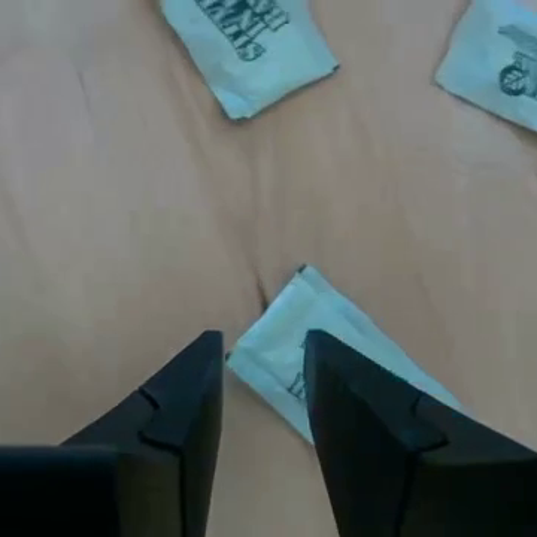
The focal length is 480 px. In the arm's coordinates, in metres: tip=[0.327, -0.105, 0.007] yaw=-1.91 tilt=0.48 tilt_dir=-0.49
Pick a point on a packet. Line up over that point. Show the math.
Packet: pixel (530, 67)
Going straight down, the gripper lands at: (254, 354)
Offset right in the picture: about 0.081 m
Offset up in the picture: about 0.080 m
Picture right, in the arm's axes = (cos(yaw), sin(yaw)) = (cos(-1.91), sin(-1.91)) = (-0.333, -0.943)
Picture up, in the arm's axes = (-sin(yaw), cos(yaw)) = (0.943, -0.333)
Move = offset right * picture right + offset up * picture up = 0.081 * (-0.333, -0.943) + 0.080 * (0.943, -0.333) = (0.048, -0.103) m
New position = tip + move = (0.327, -0.105) + (0.048, -0.103) = (0.375, -0.208) m
Length of the move = sqrt(0.048^2 + (-0.103)^2) = 0.114 m
Lined up to begin with (within 0.02 m)? 0.114 >= 0.02, so no
